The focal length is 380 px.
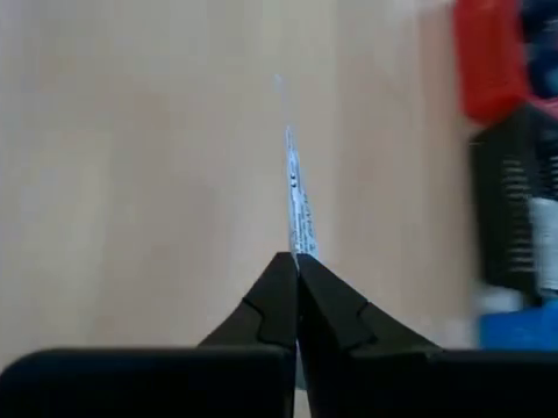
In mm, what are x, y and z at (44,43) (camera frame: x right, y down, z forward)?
(-110, -78, 170)

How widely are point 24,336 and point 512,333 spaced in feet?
1.013

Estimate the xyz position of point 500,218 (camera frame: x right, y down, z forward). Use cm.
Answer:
(17.6, 0.8, 30.8)

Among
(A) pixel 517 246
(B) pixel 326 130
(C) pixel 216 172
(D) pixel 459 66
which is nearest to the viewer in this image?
(C) pixel 216 172

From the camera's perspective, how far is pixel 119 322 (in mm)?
166

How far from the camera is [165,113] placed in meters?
0.196

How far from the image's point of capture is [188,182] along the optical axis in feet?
0.644

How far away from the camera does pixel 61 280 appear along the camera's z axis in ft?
0.514

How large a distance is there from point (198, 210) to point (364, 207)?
4.76 inches

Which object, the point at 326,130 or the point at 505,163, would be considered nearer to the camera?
the point at 326,130

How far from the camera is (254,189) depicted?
8.56 inches

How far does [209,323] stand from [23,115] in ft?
0.424

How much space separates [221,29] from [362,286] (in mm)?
183

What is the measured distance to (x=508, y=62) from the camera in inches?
12.28

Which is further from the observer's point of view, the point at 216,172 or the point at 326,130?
the point at 326,130

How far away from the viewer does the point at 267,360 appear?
34 millimetres

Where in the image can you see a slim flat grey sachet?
[294,197]

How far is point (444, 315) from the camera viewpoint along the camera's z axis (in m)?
0.287
